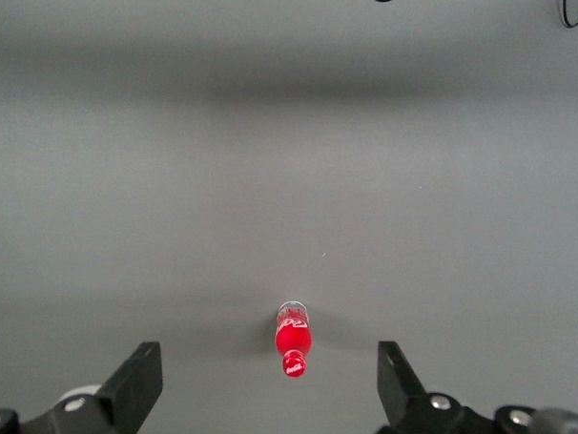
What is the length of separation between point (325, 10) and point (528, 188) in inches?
17.14

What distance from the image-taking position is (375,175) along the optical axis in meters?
0.62

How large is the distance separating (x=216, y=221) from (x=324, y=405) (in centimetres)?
36.9

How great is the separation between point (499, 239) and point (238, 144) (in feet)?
1.50

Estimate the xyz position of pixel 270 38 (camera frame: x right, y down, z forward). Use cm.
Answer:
(-2.9, -28.3, 60.3)

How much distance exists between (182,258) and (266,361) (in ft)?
0.75

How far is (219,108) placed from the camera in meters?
0.61

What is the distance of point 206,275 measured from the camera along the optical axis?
0.63 m

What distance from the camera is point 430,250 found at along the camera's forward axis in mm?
630

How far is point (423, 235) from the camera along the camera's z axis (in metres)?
0.63

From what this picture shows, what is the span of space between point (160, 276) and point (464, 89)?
58.1cm

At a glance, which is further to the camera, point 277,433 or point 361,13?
point 277,433

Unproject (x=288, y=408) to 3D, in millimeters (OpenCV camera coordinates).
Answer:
(-1, 333, 659)

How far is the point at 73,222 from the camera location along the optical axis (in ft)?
2.06

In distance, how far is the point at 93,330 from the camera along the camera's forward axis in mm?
645

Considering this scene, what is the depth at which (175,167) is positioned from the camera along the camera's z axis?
62.1 centimetres

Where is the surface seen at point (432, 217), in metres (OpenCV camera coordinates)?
(0.237, 0.000, 0.625)

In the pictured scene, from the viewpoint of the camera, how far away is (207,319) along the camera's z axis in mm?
640

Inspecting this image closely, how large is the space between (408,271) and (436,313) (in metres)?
0.09
